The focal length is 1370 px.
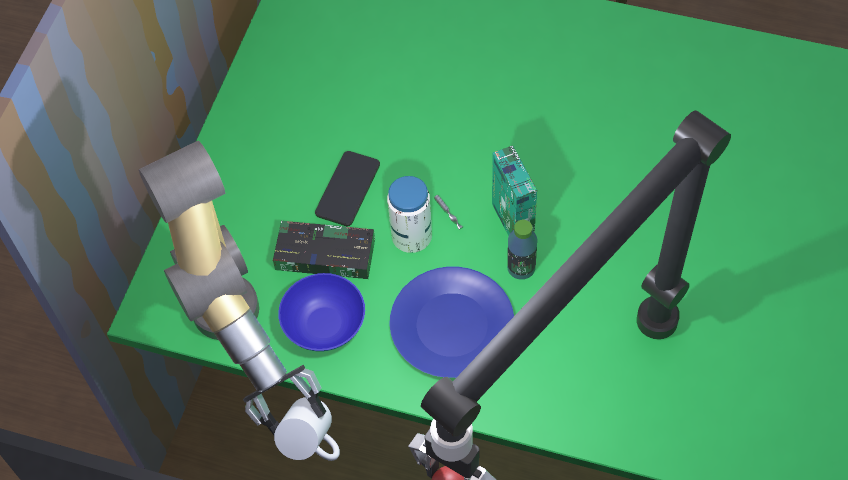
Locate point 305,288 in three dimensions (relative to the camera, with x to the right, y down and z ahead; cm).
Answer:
(-20.4, 8.3, 236.4)

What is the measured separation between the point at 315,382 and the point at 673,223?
1.939ft

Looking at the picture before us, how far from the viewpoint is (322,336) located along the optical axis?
2343 mm

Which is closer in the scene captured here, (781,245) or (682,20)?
(781,245)

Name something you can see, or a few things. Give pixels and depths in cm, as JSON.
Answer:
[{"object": "jar", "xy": [409, 214], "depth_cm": 231.1}, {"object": "phone", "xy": [347, 188], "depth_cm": 248.9}]

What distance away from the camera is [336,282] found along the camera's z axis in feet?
7.75

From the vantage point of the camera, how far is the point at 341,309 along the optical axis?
2.37 metres

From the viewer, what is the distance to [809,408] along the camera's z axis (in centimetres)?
224.8

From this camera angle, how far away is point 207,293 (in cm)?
205.0

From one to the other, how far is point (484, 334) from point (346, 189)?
382 mm

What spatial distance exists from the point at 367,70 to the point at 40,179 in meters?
0.72

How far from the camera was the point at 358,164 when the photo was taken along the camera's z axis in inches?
98.98

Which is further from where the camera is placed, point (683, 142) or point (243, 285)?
point (243, 285)

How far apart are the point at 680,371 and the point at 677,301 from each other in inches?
5.34

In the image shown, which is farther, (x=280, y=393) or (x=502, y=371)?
(x=280, y=393)

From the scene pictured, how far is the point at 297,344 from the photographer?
7.513 feet

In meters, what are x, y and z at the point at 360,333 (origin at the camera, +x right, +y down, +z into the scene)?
(-0.108, 0.160, 2.348)

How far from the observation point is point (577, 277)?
1.80m
